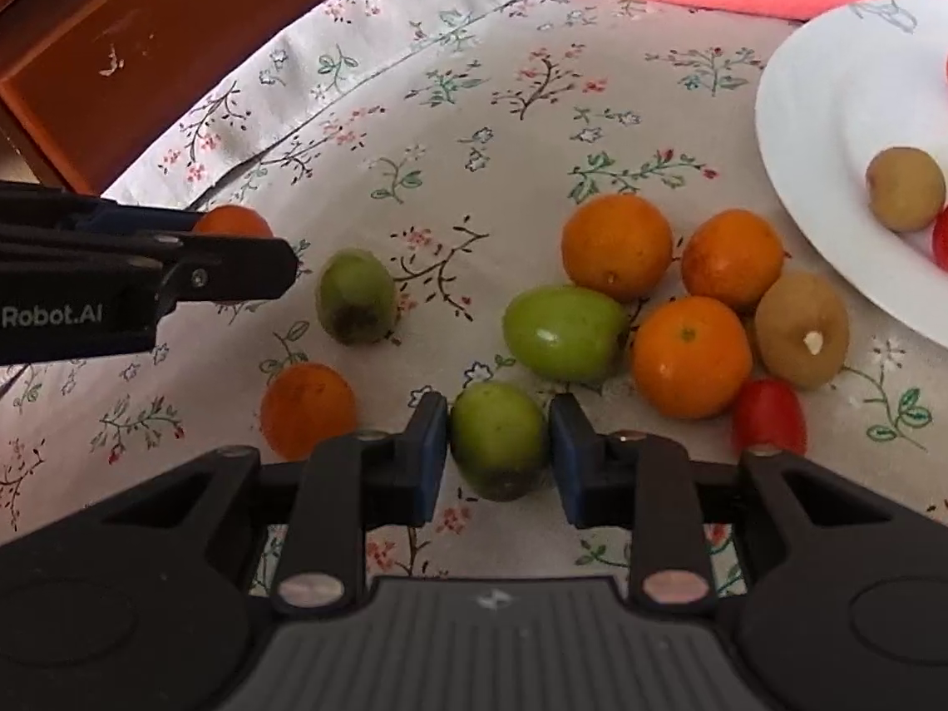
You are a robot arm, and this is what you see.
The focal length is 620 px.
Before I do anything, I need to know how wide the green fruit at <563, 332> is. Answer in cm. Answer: 3.5 cm
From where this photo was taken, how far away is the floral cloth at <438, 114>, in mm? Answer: 283 mm
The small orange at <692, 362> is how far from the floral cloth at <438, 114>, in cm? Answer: 18.1 cm
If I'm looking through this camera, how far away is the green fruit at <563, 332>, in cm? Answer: 16.4 cm
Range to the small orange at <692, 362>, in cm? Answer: 14.7 cm
